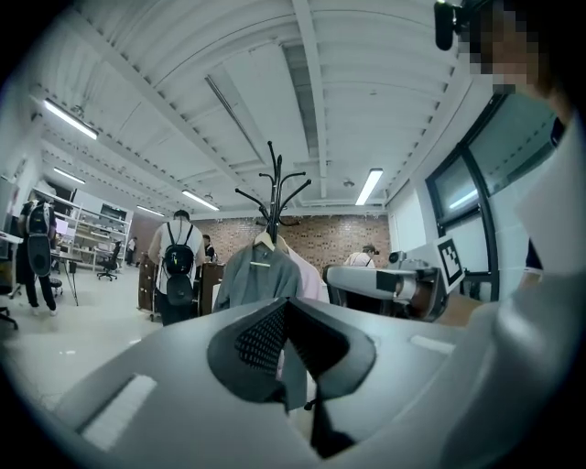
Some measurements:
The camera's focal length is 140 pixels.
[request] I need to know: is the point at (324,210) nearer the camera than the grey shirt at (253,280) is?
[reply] no
